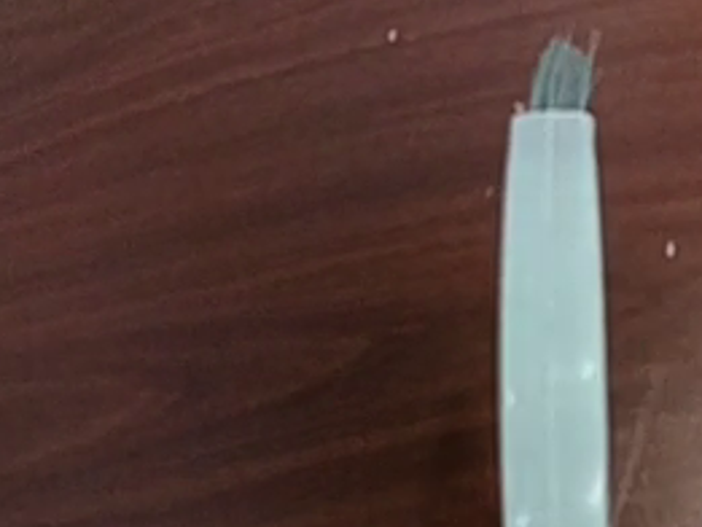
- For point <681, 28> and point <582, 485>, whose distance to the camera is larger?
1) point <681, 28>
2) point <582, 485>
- 1) point <681, 28>
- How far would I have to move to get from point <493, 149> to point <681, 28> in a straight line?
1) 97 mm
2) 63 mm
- 1) 97 mm
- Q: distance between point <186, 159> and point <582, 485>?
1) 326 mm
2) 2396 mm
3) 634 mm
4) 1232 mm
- 1) 326 mm
